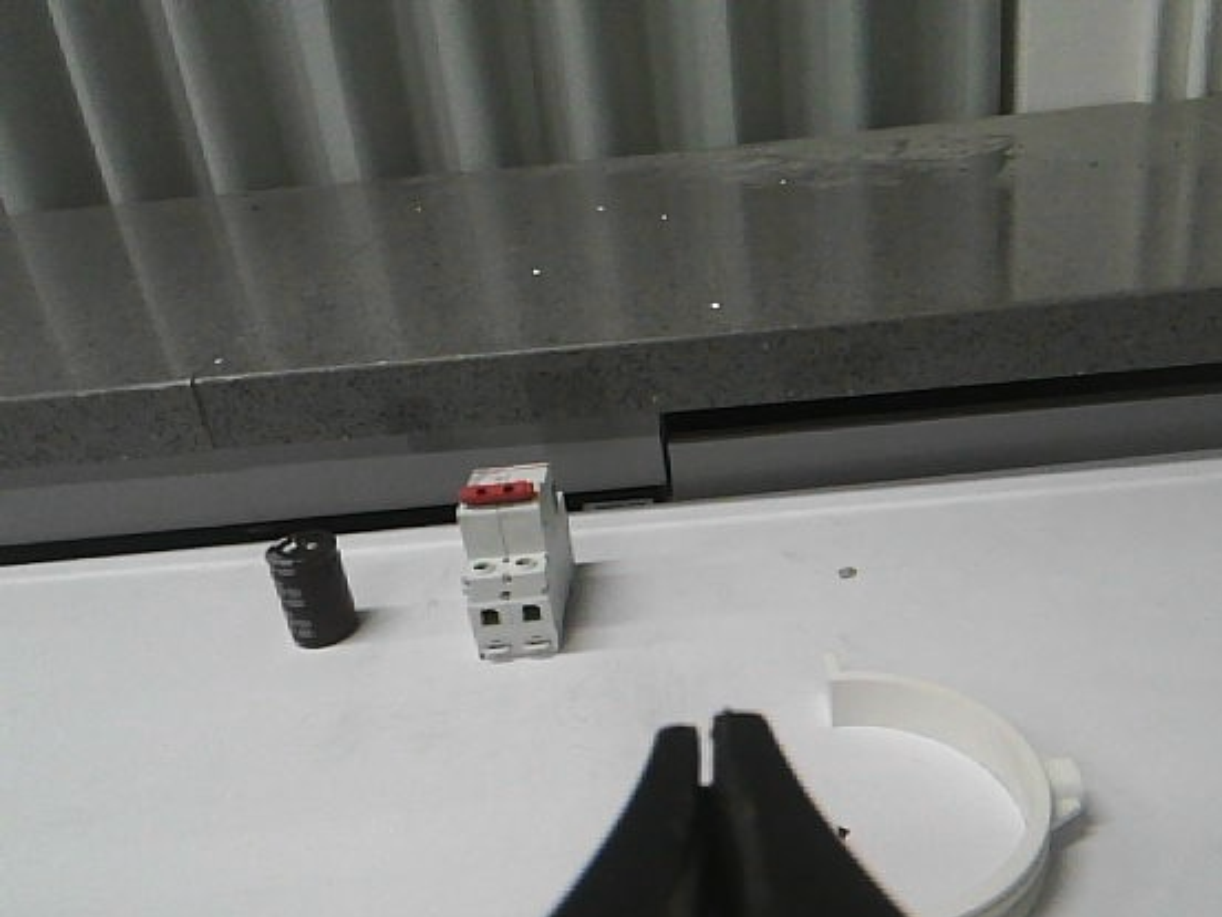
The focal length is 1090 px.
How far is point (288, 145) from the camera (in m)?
1.033
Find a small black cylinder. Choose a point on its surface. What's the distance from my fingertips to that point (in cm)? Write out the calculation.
Where the fingertips would meet: at (729, 805), depth ≈ 11.7 cm
Small black cylinder: at (306, 570), depth ≈ 47.8 cm
Forward = object depth − fingertip depth = 47.8 − 11.7 = 36.1 cm
Right of the fingertips ≈ -17.5 cm
Down from the fingertips ≈ -0.4 cm
Distance = √(forward² + right² + down²) = √(36.1² + (-17.5)² + (-0.4)²) = 40.1 cm
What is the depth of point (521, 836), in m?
0.374
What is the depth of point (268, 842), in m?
0.383
